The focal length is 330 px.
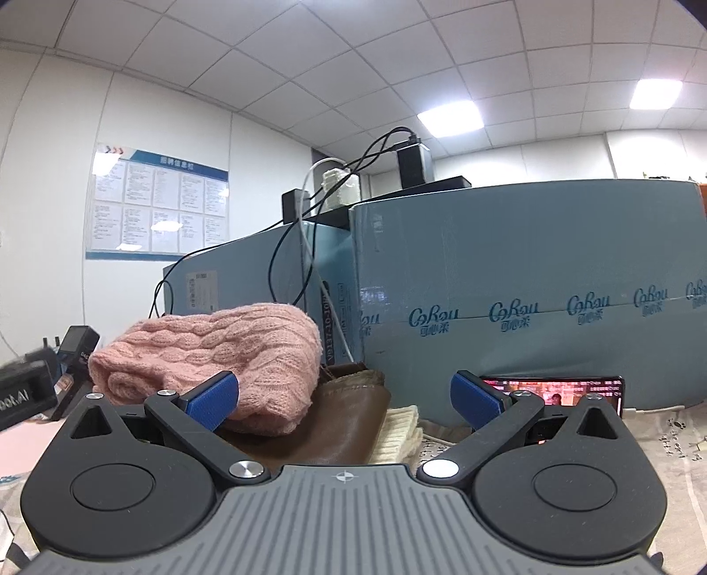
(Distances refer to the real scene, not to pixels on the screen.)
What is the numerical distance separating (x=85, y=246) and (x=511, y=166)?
4.128 meters

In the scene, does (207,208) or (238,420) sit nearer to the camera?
(238,420)

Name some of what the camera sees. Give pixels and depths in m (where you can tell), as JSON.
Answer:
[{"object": "lit screen", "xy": [557, 389], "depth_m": 0.252}, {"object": "brown leather garment", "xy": [344, 423], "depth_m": 0.245}, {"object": "folded pink cable-knit sweater", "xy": [212, 348]}]

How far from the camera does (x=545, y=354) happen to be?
28.0 centimetres

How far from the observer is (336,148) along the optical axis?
354.6 centimetres

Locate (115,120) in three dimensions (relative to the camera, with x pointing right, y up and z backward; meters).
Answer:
(-1.662, 1.266, -1.731)

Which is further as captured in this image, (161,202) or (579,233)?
(161,202)

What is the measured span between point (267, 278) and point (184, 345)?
17.1cm

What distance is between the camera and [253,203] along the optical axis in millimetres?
2803

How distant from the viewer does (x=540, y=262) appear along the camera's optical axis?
285 mm

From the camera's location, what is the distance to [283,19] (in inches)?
61.86

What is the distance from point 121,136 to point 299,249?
2347mm

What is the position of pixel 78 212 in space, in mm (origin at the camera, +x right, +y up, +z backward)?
(-1722, 538, -1589)

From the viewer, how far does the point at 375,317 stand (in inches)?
13.67

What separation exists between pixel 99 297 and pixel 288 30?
217.1 cm

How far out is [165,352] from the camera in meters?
0.289

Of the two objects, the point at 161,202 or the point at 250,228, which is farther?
the point at 250,228

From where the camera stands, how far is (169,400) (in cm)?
8.5
